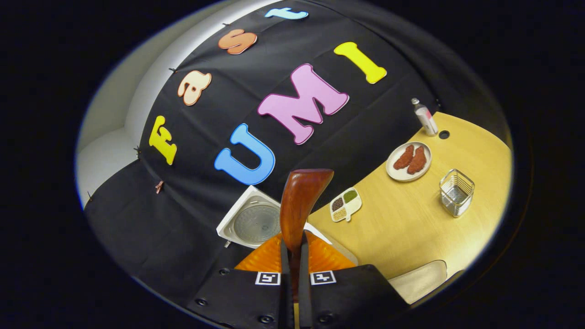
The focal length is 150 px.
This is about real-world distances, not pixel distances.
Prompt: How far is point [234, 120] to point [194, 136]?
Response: about 27.6 cm

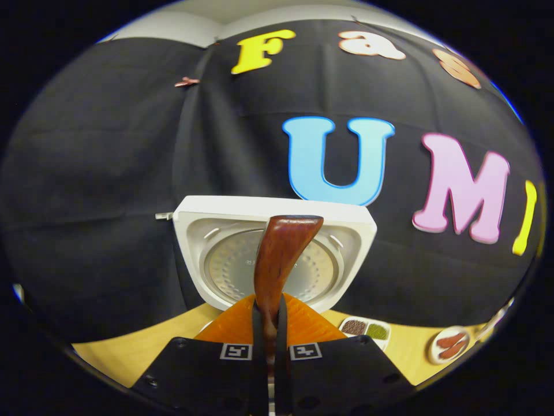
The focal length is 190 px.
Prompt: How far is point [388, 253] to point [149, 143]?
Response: about 101.4 cm

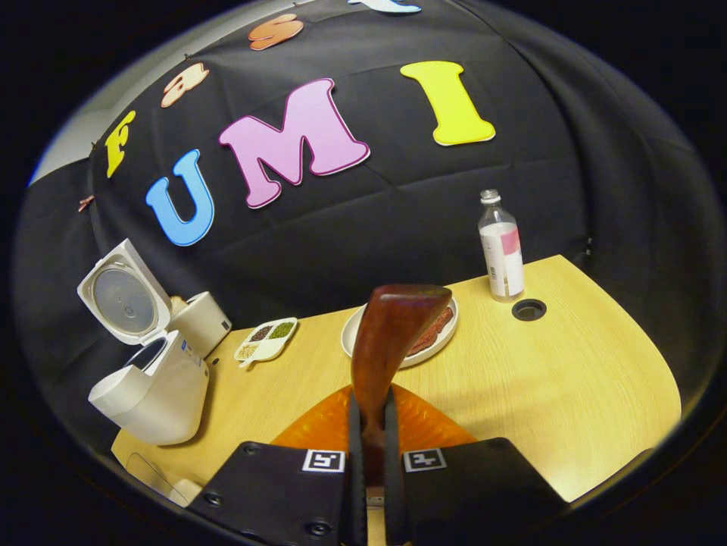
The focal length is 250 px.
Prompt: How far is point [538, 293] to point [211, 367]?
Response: about 74.8 cm

